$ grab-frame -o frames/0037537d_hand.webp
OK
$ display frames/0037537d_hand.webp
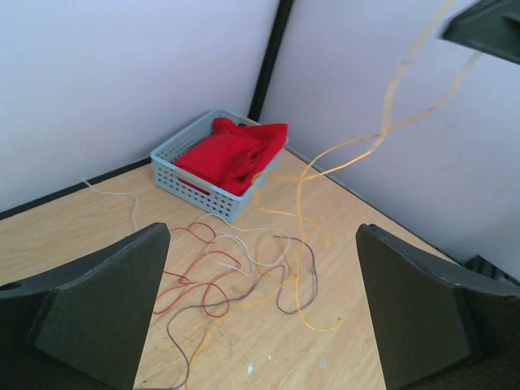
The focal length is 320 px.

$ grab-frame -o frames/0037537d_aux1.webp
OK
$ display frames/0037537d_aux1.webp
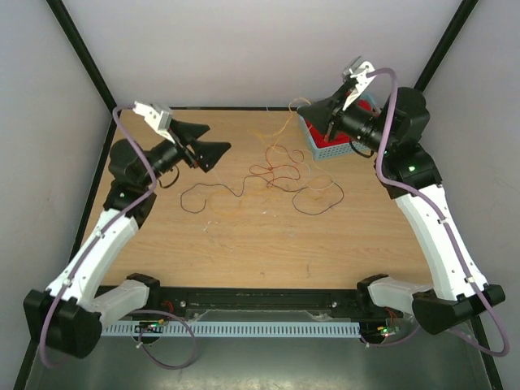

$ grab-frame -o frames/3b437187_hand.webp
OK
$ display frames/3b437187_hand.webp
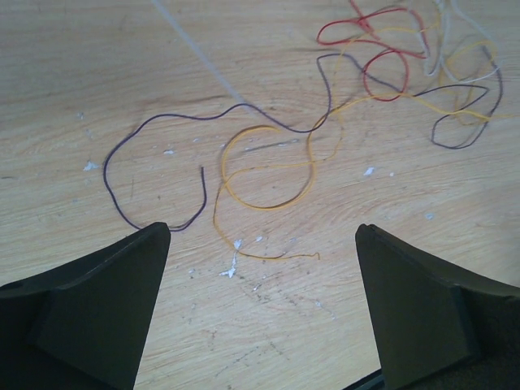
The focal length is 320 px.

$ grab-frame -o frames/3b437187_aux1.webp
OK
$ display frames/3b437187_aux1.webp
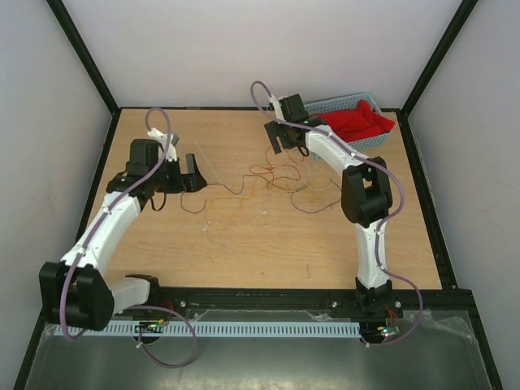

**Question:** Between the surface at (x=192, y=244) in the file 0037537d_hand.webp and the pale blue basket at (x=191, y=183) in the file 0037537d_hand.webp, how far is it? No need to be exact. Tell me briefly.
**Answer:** The distance is about 5 inches.

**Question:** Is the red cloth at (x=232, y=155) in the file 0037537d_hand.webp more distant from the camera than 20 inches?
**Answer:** yes

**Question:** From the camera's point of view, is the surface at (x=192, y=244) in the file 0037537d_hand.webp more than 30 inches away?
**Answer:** no

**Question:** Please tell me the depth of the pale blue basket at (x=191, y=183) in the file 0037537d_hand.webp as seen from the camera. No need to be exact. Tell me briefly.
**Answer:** Roughly 24 inches.

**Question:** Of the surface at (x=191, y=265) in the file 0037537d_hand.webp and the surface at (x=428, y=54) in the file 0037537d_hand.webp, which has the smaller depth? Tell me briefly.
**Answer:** It's the surface at (x=191, y=265) in the file 0037537d_hand.webp.

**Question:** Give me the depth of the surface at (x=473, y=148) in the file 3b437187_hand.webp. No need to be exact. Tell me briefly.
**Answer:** Looks like 18 inches.

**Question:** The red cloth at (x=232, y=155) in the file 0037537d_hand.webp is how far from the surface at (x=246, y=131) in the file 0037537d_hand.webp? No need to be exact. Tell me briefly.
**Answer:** That's roughly 4 inches.

